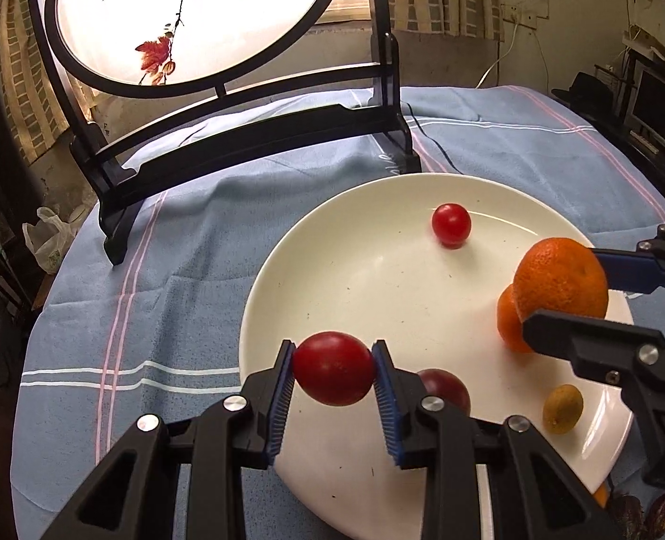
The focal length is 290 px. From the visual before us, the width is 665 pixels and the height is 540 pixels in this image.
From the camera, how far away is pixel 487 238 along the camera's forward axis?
20.4 cm

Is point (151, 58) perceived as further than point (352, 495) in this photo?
Yes

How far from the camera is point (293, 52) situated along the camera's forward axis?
0.727 meters

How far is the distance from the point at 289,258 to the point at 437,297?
0.100 m

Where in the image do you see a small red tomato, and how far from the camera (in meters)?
(451, 224), 0.191 meters

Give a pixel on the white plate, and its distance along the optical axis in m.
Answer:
(360, 273), 0.200 m

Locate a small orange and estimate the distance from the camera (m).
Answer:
(506,318), 0.138 m

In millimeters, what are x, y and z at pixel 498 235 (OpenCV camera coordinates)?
(132, -28, 203)

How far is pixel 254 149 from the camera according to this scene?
0.285 m

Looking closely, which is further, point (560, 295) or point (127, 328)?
point (127, 328)

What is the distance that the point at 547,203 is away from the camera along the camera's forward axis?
0.236 metres

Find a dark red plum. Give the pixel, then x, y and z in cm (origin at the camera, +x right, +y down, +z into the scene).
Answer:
[450, 387], at (5.0, 5.0, 10.9)

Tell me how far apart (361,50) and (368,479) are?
3.399 feet

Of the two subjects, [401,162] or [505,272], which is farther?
[401,162]

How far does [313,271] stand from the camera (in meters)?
0.193

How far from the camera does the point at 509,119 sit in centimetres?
36.3

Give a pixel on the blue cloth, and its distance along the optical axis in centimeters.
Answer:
(156, 297), 21.4 centimeters

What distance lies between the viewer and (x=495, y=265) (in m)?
0.190

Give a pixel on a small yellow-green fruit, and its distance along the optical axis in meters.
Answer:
[562, 408], 0.102 meters

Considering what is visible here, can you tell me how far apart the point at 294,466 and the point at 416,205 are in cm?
19.7

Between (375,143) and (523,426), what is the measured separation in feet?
1.101

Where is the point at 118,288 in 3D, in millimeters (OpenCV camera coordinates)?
(-209, 17, 229)

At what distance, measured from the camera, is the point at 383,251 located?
8.21 inches
